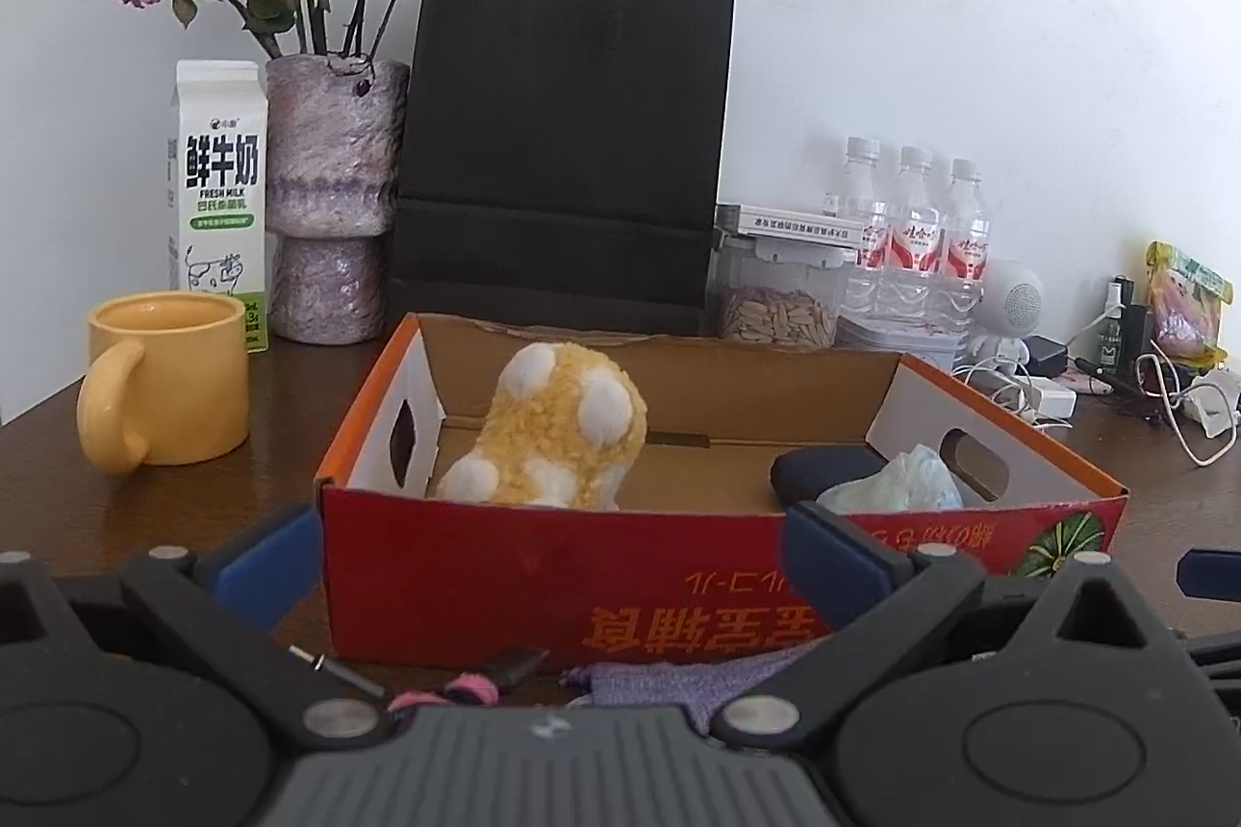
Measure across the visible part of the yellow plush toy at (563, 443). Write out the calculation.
Real span ≈ 5.6 cm
Endpoints: (489, 411), (625, 471)
Span in pixels = √((625 − 489)² + (471 − 411)²) = 149 px
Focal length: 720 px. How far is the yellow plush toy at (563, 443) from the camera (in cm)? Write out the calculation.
Distance = focal length × real span / span in pixels = 720 × 5.6 / 149 = 27.1 cm
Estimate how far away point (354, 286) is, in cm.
59.4
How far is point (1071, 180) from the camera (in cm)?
66.9
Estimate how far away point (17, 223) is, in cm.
66.9
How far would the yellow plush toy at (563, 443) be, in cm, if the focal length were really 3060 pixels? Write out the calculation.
Distance = focal length × real span / span in pixels = 3060 × 5.6 / 149 = 115.0 cm
